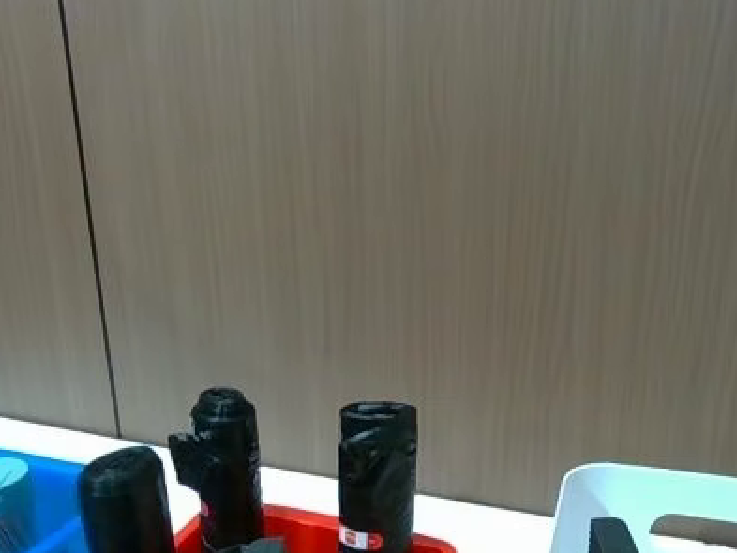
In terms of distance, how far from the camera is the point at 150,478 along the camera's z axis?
1.199 ft

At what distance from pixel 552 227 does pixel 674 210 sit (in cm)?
8.7

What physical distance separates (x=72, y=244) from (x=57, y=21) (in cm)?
19.6

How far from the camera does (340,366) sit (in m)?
0.64

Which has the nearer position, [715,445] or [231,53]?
[715,445]

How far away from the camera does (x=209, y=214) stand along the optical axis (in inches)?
25.70

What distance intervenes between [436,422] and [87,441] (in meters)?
0.36

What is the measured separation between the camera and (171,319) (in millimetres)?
695

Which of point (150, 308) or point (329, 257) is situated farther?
point (150, 308)

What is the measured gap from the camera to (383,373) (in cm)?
62.8

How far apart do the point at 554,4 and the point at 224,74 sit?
10.49 inches

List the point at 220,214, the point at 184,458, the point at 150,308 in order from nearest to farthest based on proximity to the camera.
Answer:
1. the point at 184,458
2. the point at 220,214
3. the point at 150,308

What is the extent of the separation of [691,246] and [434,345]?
213 millimetres

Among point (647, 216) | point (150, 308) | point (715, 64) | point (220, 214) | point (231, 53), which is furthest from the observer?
point (150, 308)

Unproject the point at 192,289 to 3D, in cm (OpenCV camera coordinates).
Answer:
(-15.7, 1.3, 67.8)

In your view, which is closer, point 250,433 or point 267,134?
point 250,433

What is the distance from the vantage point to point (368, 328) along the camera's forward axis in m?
0.62

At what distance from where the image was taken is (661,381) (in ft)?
1.78

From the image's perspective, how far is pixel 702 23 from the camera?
1.558 ft

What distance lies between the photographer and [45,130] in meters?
0.69

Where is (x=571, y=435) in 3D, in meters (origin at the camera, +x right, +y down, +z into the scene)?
(0.163, 0.129, 0.580)

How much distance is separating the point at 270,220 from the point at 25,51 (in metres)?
0.27

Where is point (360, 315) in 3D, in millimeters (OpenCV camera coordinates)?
(-6, 34, 623)
